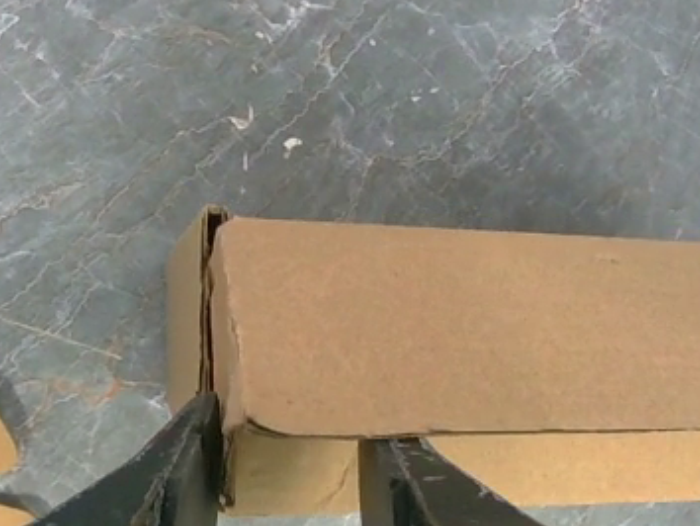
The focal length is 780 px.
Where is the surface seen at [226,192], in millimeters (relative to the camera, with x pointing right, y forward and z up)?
(-55, 345, 31)

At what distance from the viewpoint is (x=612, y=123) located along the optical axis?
40.3 cm

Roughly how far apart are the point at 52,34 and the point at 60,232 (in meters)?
0.086

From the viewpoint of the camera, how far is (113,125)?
33.5cm

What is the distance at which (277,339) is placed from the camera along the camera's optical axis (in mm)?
150

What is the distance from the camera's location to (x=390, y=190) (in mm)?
366

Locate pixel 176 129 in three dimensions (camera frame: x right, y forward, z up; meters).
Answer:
(-0.077, 0.342, 0.059)

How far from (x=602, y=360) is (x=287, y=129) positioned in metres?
0.223

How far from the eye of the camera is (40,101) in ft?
1.074

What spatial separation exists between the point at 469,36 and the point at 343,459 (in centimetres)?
29.0

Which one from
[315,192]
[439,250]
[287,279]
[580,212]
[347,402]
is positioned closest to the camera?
[347,402]

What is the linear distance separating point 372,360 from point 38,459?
0.713ft

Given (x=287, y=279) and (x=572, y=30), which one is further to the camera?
(x=572, y=30)

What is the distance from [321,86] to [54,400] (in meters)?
0.184

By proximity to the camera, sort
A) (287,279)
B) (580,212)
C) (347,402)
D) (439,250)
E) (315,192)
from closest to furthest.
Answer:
(347,402) → (287,279) → (439,250) → (315,192) → (580,212)

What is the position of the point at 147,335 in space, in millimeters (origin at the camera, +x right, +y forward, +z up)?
(-87, 328, -31)

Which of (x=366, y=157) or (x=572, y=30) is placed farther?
(x=572, y=30)

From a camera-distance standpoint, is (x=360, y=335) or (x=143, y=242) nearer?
(x=360, y=335)

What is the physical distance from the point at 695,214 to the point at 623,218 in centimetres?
4.2

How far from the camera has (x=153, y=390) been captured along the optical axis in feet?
1.071

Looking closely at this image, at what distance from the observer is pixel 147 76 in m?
0.341

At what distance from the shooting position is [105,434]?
31.9cm

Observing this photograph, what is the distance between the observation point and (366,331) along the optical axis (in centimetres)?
15.6
